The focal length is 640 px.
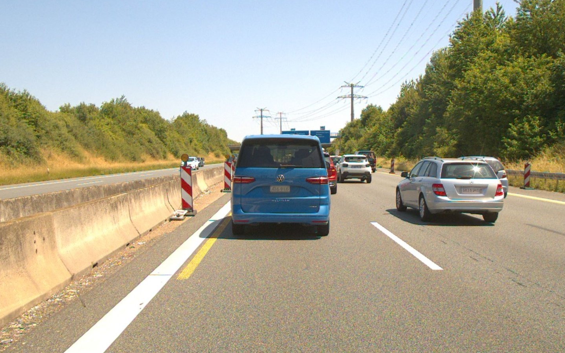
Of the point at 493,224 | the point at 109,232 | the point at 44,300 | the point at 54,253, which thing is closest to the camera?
the point at 44,300

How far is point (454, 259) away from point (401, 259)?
792 mm

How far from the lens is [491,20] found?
2652 inches

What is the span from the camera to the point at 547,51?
1941 inches

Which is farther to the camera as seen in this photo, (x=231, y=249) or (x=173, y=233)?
(x=173, y=233)

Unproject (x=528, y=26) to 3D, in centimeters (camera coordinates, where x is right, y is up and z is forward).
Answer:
(1971, 1144, 5013)

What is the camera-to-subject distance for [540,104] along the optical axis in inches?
1718

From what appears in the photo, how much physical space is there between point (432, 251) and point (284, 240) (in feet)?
9.12

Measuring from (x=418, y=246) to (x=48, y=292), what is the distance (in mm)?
6192

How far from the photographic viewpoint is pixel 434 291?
7304 millimetres

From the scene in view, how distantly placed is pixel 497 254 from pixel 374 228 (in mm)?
3720

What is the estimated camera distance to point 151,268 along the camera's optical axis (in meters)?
8.61

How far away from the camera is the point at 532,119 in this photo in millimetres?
41655

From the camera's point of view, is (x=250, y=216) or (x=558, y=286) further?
(x=250, y=216)

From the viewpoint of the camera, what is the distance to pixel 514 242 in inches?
449

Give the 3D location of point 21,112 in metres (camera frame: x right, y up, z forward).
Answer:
(-28.78, 6.71, 70.40)

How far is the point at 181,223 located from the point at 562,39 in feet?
141

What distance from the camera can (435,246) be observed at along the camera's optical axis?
10.7 metres

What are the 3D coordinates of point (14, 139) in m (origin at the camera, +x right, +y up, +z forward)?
(-24.88, 3.31, 59.54)

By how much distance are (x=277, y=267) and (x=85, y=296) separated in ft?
8.95

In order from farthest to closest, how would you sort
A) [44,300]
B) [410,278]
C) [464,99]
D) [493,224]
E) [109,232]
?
[464,99] > [493,224] > [109,232] > [410,278] > [44,300]

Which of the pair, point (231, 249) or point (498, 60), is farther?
point (498, 60)

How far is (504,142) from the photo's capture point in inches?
1740
